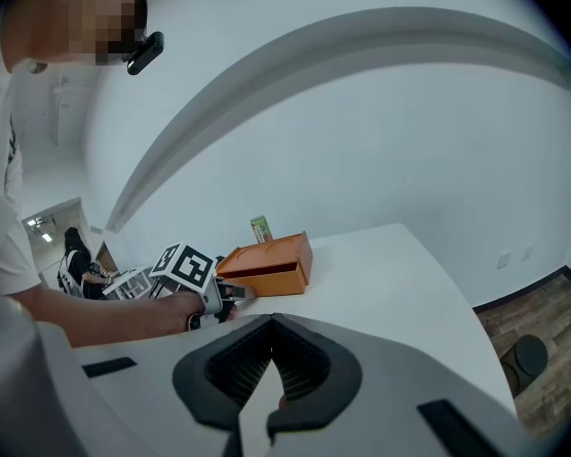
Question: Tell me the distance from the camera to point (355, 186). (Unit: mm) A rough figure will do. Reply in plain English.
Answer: The depth at point (355, 186) is 582mm.

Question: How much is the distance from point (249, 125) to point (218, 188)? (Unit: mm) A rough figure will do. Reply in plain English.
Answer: The distance from point (249, 125) to point (218, 188) is 355mm.

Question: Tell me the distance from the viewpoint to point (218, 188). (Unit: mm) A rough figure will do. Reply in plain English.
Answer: The camera's distance to point (218, 188) comes out to 779mm.

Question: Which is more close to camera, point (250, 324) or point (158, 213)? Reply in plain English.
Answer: Between point (250, 324) and point (158, 213), the one closer to the camera is point (250, 324).

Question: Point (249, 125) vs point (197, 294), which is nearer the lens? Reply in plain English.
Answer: Of point (249, 125) and point (197, 294), the one in front from the camera's view is point (197, 294).

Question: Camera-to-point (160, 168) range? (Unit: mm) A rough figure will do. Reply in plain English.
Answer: From the viewpoint of this photo, point (160, 168) is 863mm away.

